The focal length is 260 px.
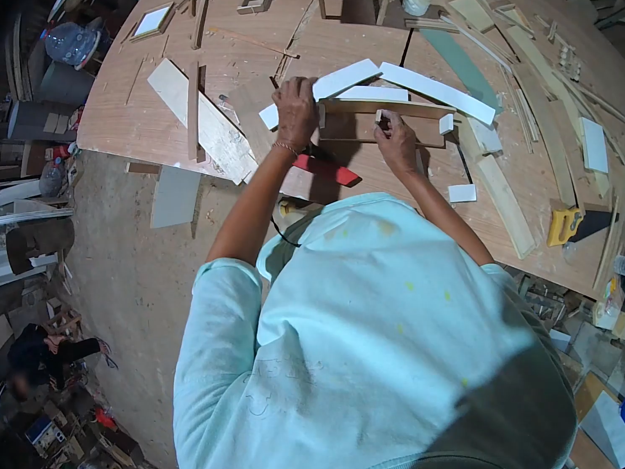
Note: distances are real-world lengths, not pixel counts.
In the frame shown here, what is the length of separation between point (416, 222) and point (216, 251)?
0.874ft

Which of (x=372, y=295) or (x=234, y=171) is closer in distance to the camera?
(x=372, y=295)

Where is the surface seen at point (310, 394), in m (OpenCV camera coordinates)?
(-0.005, 0.112, 0.158)

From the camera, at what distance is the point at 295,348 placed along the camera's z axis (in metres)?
0.199

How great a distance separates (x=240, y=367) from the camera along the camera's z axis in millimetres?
194

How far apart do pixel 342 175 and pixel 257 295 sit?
298mm

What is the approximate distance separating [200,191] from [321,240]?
4.200 feet

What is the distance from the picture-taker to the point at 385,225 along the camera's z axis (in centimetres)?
30.8

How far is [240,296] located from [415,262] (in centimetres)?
18.7

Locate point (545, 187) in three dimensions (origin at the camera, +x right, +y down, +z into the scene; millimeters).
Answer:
(576, -128, 445)

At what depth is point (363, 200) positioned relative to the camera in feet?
1.508

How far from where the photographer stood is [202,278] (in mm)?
287

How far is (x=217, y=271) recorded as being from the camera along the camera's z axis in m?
0.288

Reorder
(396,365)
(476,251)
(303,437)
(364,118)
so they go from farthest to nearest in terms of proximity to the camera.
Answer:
(364,118)
(476,251)
(396,365)
(303,437)

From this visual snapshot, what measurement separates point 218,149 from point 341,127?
0.872 ft

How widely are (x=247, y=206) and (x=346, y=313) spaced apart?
21.6 centimetres

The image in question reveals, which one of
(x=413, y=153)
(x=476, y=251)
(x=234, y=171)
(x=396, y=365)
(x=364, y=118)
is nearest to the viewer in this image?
(x=396, y=365)

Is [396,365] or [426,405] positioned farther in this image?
[396,365]

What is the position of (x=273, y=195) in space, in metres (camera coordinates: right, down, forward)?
(-0.059, -0.059, 0.381)

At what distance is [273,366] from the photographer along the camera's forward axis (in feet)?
0.578

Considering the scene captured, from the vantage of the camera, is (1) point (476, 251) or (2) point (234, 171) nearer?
(1) point (476, 251)

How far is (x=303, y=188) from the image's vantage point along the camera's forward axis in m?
0.524

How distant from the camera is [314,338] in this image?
208mm
